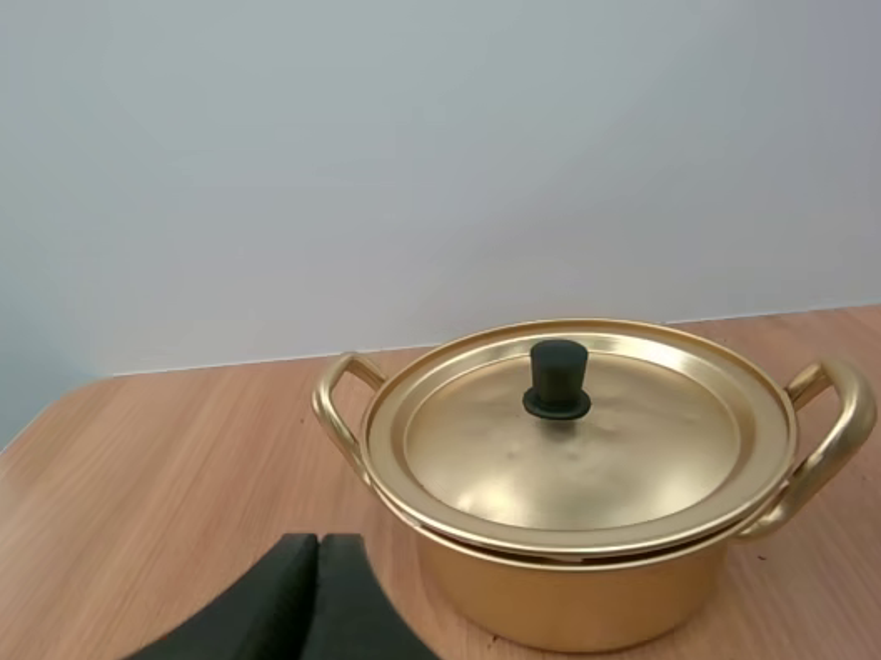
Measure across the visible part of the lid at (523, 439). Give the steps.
Physical span ≈ 16.0 cm
Endpoints: (366, 439), (795, 439)
Apparent span = 795 - 366 = 429 px
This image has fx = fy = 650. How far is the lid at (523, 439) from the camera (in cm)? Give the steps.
Distance = focal length × physical span / apparent span = 650 × 16.0 / 429 = 24.2 cm
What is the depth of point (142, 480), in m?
0.404
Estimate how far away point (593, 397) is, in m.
0.267
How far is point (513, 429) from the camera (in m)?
0.257
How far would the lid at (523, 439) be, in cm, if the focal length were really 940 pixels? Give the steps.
Distance = focal length × physical span / apparent span = 940 × 16.0 / 429 = 35.1 cm
